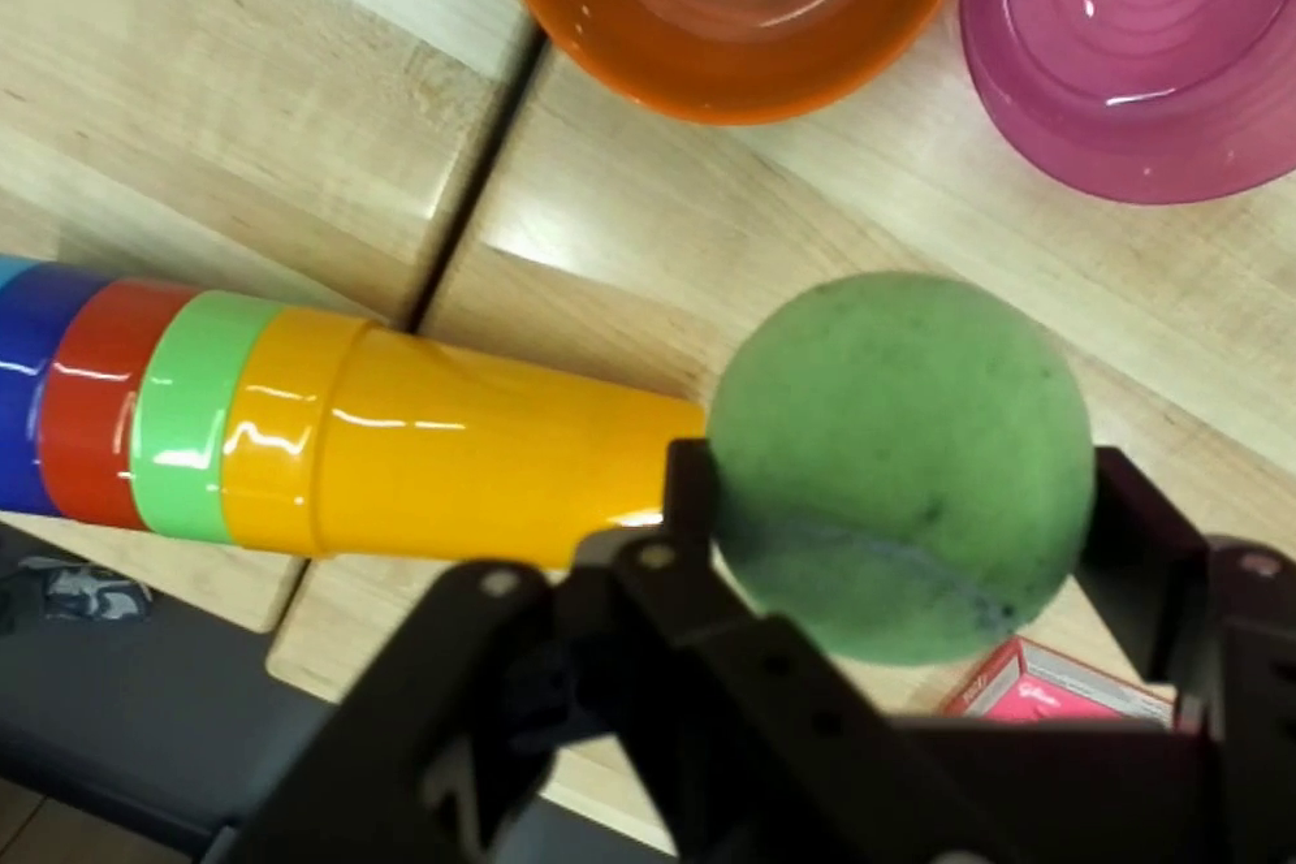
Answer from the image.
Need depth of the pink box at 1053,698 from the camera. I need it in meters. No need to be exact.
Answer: Somewhere near 0.39 m.
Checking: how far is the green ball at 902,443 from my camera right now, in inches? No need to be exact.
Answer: It's about 5 in away.
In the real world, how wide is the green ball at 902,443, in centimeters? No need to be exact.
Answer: 5 cm wide.
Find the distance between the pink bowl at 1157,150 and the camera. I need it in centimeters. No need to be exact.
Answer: 28 cm or so.
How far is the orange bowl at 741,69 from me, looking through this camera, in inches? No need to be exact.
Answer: The depth is 11 in.
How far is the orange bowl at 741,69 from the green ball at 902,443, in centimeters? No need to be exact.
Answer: They're about 17 cm apart.
